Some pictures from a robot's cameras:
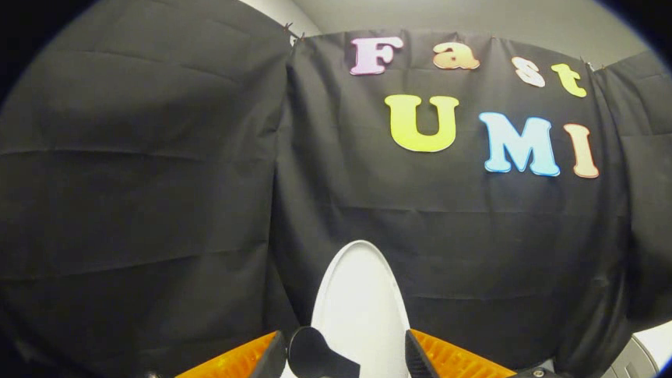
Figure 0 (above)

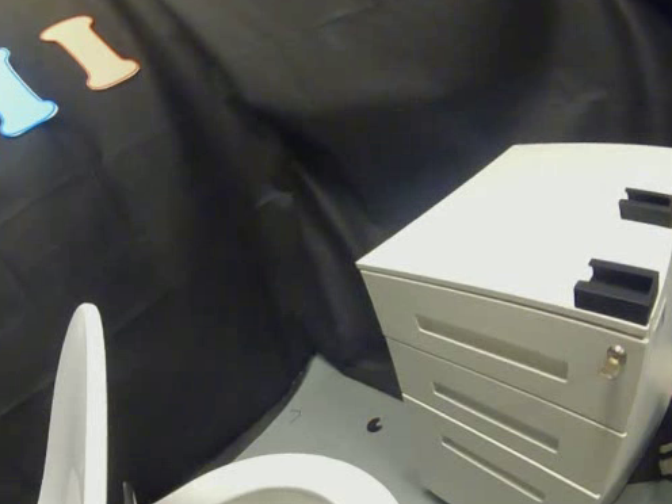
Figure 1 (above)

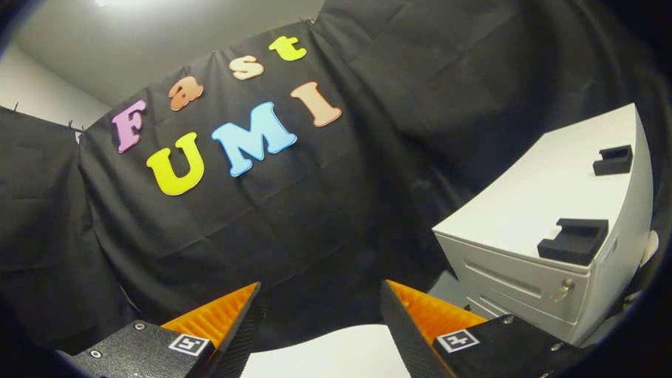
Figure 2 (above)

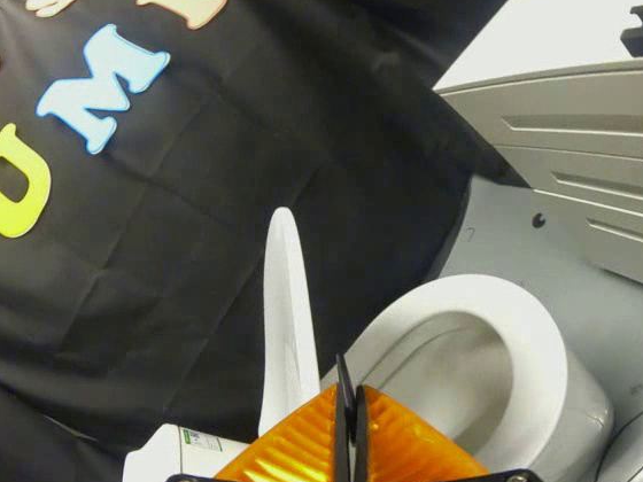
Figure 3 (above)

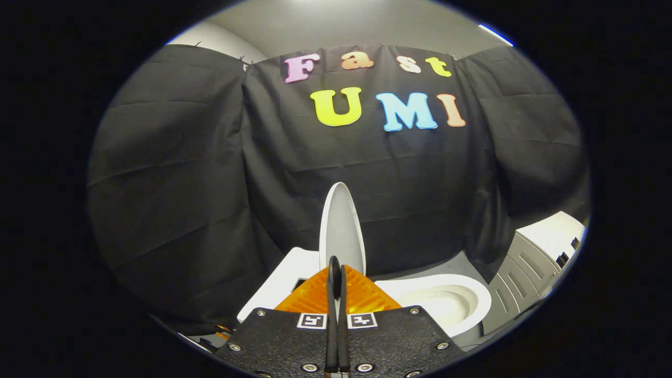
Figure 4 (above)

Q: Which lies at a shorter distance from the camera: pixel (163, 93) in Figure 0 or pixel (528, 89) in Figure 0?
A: Pixel (163, 93) in Figure 0.
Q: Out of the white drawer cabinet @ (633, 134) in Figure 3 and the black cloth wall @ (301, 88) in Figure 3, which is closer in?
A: The white drawer cabinet.
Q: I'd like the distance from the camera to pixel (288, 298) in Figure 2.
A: 0.923 metres.
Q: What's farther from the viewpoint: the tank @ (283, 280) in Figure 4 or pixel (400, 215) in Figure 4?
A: Pixel (400, 215) in Figure 4.
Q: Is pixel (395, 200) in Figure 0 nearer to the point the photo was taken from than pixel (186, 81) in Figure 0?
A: No.
